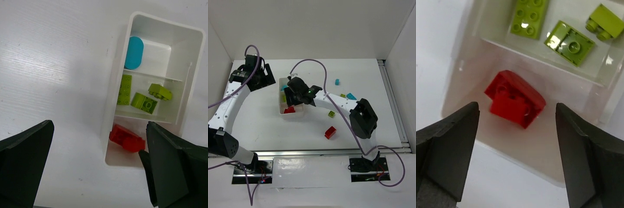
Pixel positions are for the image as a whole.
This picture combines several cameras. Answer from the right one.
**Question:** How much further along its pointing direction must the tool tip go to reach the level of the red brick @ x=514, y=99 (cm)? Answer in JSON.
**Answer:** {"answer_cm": 4.4}

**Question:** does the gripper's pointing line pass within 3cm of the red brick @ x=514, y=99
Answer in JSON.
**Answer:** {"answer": false}

